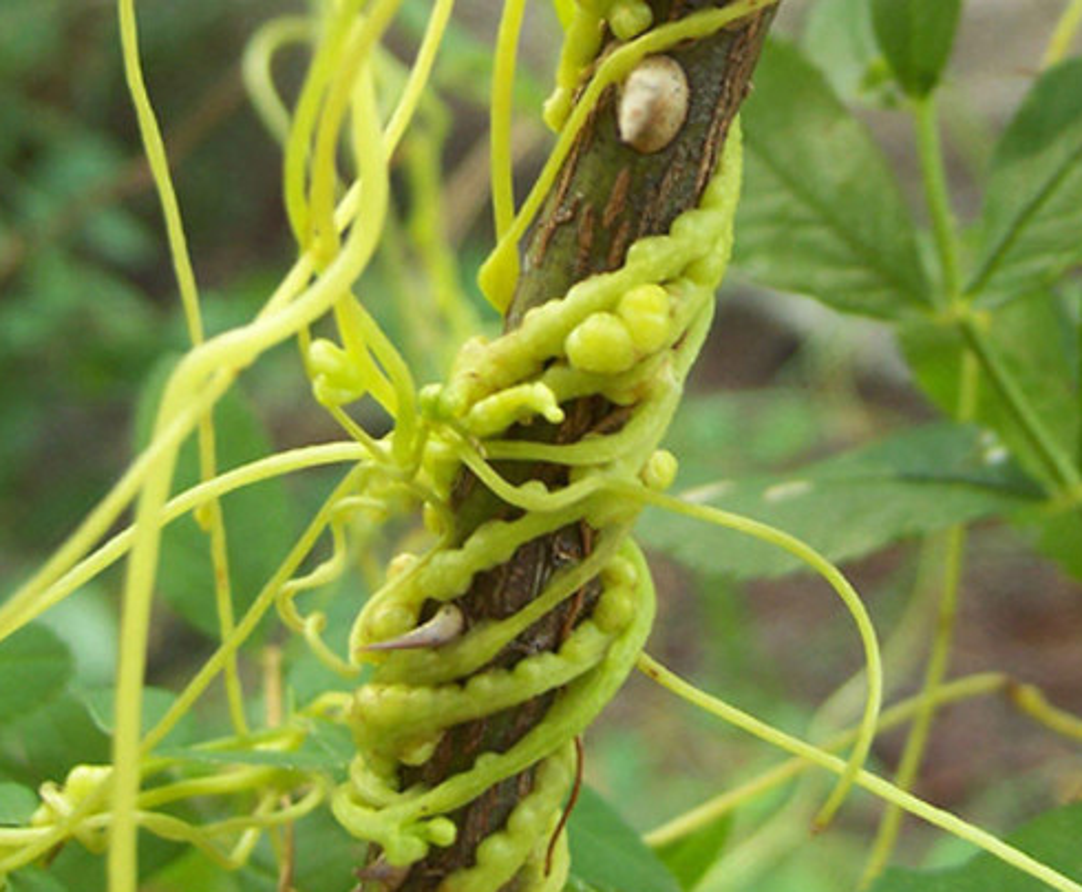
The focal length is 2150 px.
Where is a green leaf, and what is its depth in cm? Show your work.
Position in the image: (851, 500)
Endpoints: (643, 539), (1014, 469)
Apparent size = sqrt((1014 - 643)**2 + (539 - 469)**2) = 378 px
Actual size ~ 3.8 cm
Depth = focal length * actual size / apparent size = 2150 * 3.8 / 378 = 21.6 cm
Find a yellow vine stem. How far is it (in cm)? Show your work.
Position in the image: (935, 659)
Endpoints: (868, 884), (974, 358)
Apparent size = sqrt((974 - 868)**2 + (884 - 358)**2) = 537 px
Actual size ~ 6.2 cm
Depth = focal length * actual size / apparent size = 2150 * 6.2 / 537 = 24.8 cm
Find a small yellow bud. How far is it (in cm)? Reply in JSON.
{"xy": [601, 345], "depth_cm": 14.7}
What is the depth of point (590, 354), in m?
0.147
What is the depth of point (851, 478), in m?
0.222
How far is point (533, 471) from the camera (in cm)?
15.4
